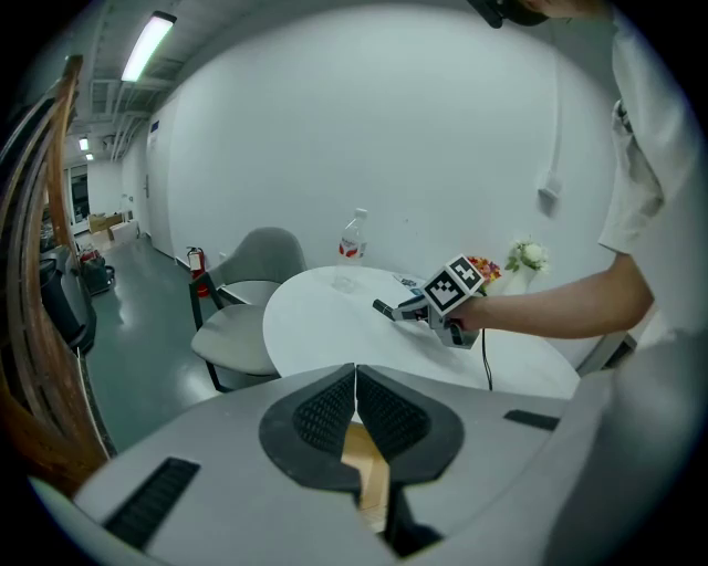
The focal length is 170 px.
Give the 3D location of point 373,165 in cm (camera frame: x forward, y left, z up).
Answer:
(58.9, -7.8, 47.4)

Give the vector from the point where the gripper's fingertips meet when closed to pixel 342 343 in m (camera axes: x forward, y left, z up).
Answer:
(0.212, 0.031, -0.068)

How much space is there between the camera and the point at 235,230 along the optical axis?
960 millimetres

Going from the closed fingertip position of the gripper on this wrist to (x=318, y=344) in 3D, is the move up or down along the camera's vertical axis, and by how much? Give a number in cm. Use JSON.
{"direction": "down", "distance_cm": 6.5}

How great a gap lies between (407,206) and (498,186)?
37.7 cm

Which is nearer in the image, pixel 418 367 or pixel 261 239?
pixel 418 367

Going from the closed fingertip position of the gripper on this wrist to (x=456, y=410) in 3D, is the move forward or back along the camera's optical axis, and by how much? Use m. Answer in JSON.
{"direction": "back", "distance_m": 0.063}

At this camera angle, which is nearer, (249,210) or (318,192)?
(318,192)

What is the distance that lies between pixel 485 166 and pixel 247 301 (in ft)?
5.51

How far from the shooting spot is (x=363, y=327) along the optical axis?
0.38m

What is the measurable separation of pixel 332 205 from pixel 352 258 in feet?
1.34

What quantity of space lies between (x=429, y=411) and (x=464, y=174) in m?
0.75

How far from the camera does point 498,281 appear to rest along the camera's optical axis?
576 mm

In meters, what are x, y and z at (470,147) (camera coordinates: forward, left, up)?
(0.448, -0.440, 0.511)

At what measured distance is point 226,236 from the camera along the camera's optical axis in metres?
1.01

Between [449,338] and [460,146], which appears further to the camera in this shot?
[460,146]

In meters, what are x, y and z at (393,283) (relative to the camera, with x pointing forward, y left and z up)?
(0.610, -0.146, -0.003)

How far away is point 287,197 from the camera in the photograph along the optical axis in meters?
0.75

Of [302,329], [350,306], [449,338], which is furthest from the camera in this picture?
[350,306]

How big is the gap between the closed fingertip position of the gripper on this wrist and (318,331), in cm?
24.3

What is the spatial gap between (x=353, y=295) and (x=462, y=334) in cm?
29.7

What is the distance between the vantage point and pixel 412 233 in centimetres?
65.2

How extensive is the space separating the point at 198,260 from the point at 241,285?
479 mm

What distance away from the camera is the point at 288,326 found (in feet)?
1.06

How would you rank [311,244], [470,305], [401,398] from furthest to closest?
[311,244] > [470,305] > [401,398]

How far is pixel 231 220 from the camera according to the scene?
3.082 feet

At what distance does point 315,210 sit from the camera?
737 millimetres
